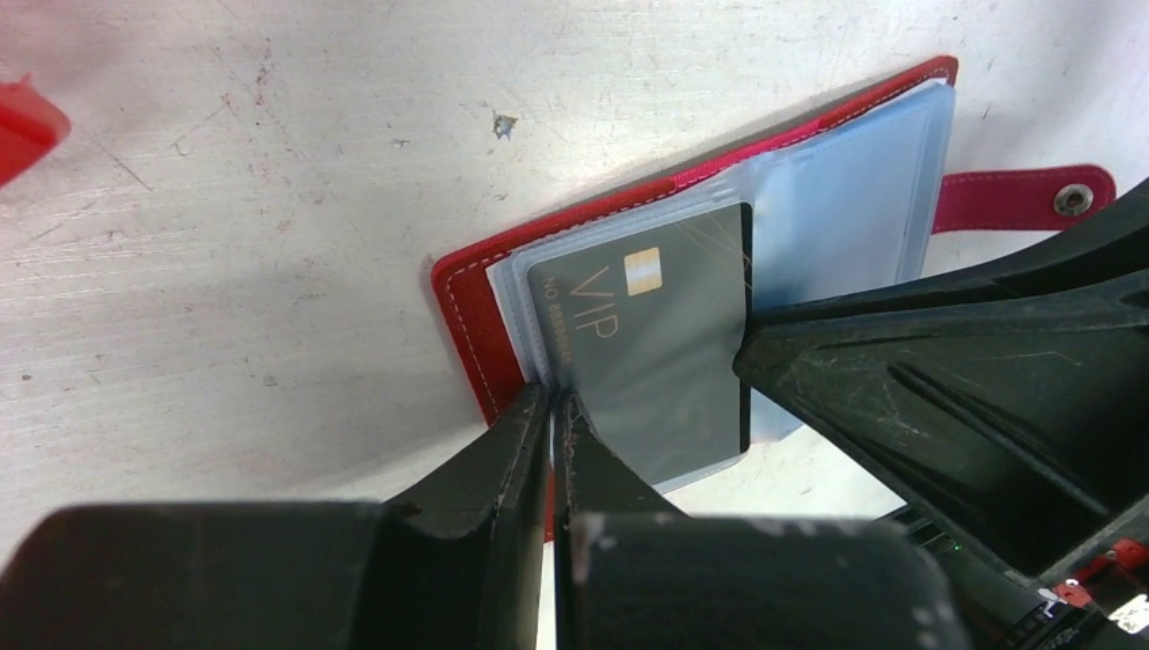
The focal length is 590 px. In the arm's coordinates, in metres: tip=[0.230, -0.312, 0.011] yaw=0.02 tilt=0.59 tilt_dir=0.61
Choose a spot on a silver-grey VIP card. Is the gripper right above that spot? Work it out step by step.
Silver-grey VIP card: at (640, 298)
Spot straight below the gripper: (539, 384)
Gap right in the image ≈ 0.024 m
Gap up in the image ≈ 0.024 m
Image right, in the arm's axes = (cos(yaw), sin(yaw)) = (cos(0.02), sin(0.02)) = (1.000, 0.020)
Image up, in the arm's axes = (-sin(yaw), cos(yaw)) = (-0.020, 1.000)
Move = gap right × image right + gap up × image up = 0.024 × (1.000, 0.020) + 0.024 × (-0.020, 1.000) = (0.024, 0.024) m
New position = tip + move = (0.230, -0.312) + (0.024, 0.024) = (0.254, -0.288) m
Distance to move = √(0.024² + 0.024²) = 0.034 m
Lined up (within 0.02 m)? 0.034 ≥ 0.02, so no
